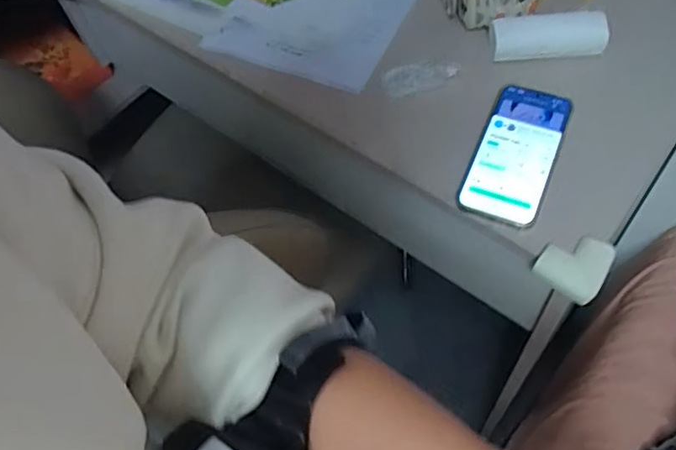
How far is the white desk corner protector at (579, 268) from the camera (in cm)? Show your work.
Edges: (543, 248), (602, 287)
True size parallel to the image plane ≈ 6.4 cm
Size in the image = √((602 - 543)² + (287 - 248)²) = 71 px
Focal length ≈ 600 px
Depth = focal length × true size / size in the image = 600 × 6.4 / 71 = 54.1 cm
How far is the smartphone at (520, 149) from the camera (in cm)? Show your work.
Edges: (537, 91), (492, 220)
True size parallel to the image plane ≈ 13.5 cm
Size in the image = √((537 - 492)² + (220 - 91)²) = 137 px
Depth = focal length × true size / size in the image = 600 × 13.5 / 137 = 59.1 cm
